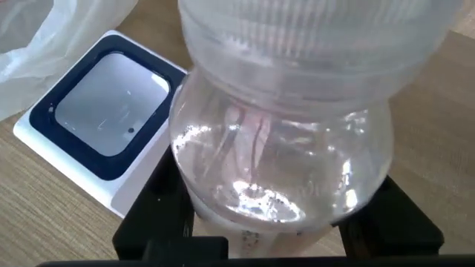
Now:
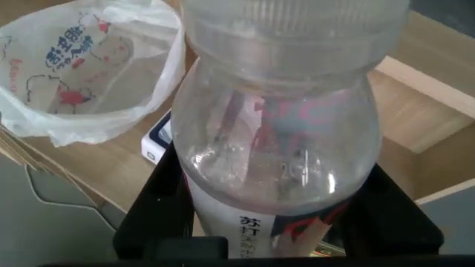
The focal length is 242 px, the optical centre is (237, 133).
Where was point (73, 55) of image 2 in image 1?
out of view
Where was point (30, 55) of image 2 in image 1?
out of view
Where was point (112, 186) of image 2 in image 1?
out of view
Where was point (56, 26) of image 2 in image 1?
out of view
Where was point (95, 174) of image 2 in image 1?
out of view
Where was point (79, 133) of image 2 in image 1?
out of view
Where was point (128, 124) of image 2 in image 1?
[41, 86]
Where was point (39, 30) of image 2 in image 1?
out of view
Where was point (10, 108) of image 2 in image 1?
out of view
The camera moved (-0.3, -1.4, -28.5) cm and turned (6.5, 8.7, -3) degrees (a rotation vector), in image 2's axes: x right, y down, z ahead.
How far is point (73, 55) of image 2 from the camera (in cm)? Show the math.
In image 1: out of view, so can't triangulate
Depth ~ 51.1 cm
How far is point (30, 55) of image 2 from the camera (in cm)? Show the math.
In image 1: out of view, so can't triangulate
Depth ~ 43.5 cm
